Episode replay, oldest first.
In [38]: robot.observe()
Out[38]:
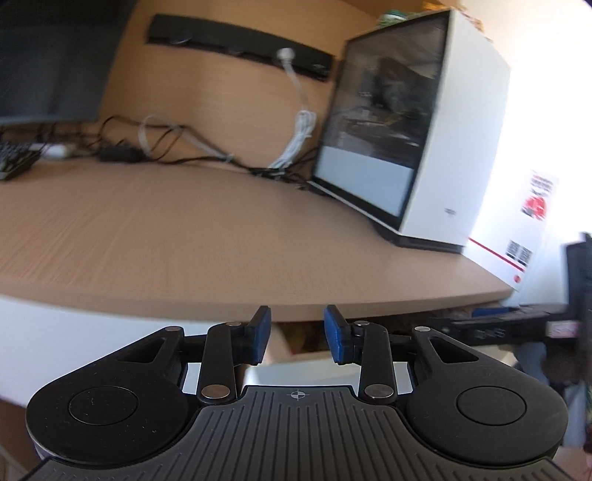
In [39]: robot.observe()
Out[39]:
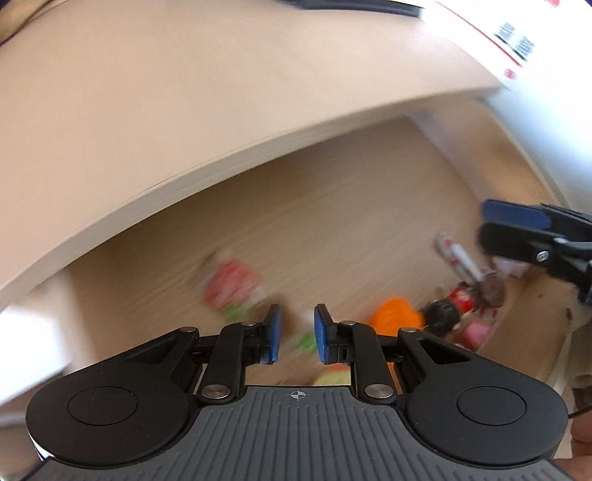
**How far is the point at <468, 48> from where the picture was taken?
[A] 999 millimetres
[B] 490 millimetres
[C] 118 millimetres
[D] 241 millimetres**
D

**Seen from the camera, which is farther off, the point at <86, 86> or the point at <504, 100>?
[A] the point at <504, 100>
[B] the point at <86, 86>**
A

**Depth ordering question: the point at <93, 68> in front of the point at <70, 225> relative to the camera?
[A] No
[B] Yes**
A

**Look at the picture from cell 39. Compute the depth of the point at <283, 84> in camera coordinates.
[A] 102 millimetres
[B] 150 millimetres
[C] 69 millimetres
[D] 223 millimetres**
B

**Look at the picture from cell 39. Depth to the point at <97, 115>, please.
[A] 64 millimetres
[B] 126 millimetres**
B

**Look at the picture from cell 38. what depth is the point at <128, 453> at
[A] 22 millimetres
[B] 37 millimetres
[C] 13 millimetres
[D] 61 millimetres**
B

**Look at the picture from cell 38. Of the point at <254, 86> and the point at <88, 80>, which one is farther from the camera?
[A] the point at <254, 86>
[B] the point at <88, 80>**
A

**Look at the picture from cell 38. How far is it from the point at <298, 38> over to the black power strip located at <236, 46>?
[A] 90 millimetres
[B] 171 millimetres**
B

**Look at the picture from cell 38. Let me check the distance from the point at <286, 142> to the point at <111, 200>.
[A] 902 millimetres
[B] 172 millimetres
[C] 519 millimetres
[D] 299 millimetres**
C

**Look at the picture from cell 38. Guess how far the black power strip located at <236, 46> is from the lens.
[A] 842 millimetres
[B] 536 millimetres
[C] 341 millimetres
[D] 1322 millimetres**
B

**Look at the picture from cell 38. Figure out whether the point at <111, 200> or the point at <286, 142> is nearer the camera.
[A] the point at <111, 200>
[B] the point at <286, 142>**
A

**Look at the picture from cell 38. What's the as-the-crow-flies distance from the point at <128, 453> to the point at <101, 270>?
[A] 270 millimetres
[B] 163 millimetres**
B

